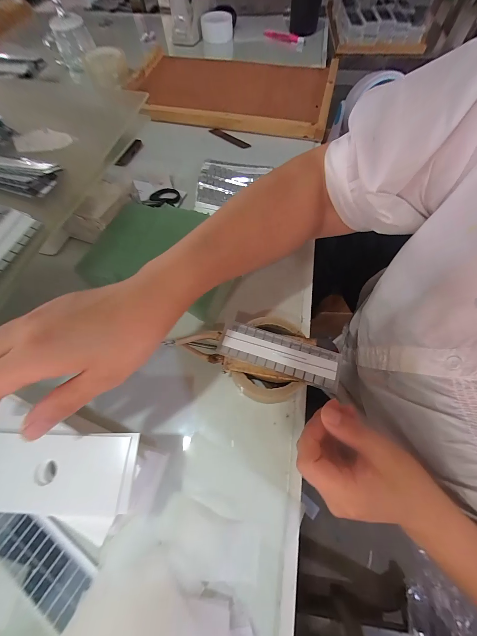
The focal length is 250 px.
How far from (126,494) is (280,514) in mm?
156

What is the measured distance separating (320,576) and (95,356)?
113.3 cm

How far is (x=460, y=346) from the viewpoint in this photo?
213 millimetres

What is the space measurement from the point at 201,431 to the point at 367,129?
324 millimetres

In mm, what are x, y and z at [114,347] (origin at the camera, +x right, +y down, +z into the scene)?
(-82, 19, 165)

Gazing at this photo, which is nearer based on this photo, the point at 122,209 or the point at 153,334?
the point at 153,334

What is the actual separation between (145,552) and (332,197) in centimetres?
38.4

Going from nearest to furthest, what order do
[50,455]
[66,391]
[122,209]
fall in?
[66,391]
[50,455]
[122,209]

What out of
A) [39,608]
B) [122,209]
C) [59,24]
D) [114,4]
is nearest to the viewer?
[39,608]

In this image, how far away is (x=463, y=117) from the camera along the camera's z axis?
170mm

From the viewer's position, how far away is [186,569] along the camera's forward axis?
0.735 ft

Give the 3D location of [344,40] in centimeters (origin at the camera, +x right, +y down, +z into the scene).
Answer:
(37.8, -99.5, 89.3)

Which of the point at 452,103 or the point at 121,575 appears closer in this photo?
the point at 452,103

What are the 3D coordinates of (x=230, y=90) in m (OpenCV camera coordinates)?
(-0.019, -0.545, 0.597)

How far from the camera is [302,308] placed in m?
0.347

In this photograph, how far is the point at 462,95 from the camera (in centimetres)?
16.8

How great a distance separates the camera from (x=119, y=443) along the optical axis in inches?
7.71

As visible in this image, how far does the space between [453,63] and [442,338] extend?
20.4 cm

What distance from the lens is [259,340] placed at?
0.282m

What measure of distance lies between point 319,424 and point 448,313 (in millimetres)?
148

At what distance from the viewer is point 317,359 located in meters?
0.271

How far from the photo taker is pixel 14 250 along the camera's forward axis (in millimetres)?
244

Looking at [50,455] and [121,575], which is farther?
[121,575]
